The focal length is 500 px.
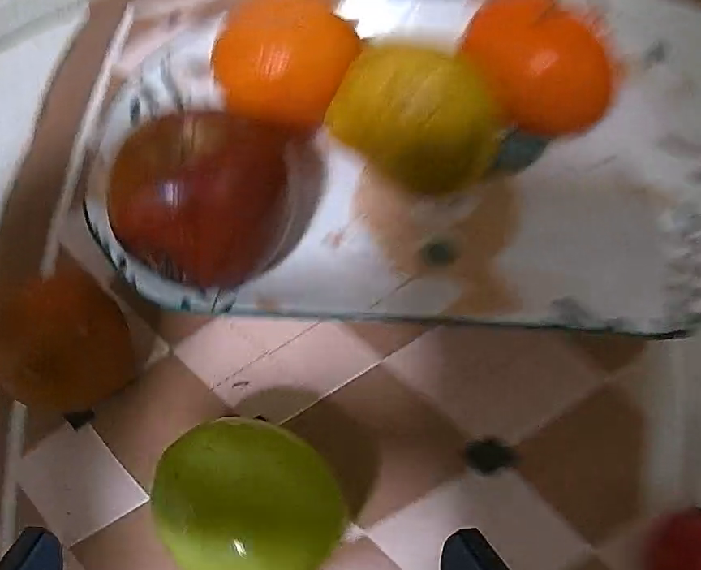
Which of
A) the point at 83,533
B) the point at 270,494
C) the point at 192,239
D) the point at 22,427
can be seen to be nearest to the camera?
the point at 270,494

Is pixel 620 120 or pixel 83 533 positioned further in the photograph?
pixel 620 120

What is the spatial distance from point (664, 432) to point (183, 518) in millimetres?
167

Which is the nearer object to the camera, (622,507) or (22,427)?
(622,507)

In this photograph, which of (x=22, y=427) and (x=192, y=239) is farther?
(x=22, y=427)

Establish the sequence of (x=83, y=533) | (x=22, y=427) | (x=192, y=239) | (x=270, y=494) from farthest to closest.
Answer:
(x=22, y=427)
(x=83, y=533)
(x=192, y=239)
(x=270, y=494)

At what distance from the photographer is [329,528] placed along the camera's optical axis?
0.410 ft

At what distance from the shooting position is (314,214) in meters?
0.192

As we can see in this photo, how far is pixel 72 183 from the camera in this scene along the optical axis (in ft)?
0.764

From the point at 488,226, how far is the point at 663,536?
0.123 m

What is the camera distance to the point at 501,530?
0.150 metres

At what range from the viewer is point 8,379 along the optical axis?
147 millimetres

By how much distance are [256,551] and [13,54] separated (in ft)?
1.306

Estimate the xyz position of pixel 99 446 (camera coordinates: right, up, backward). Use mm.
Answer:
(-102, -64, -179)

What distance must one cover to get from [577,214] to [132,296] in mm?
184

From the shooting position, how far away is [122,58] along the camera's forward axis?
10.41 inches

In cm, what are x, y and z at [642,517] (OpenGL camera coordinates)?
(10.9, -7.3, -14.4)

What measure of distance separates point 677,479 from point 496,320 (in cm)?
9.6

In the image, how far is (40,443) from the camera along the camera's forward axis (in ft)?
0.603

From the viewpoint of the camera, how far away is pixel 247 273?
0.539ft

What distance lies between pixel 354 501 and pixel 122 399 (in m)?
0.102

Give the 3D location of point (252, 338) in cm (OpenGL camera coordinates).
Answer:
(-3.7, -2.0, -18.7)

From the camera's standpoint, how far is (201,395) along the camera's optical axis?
0.594 ft
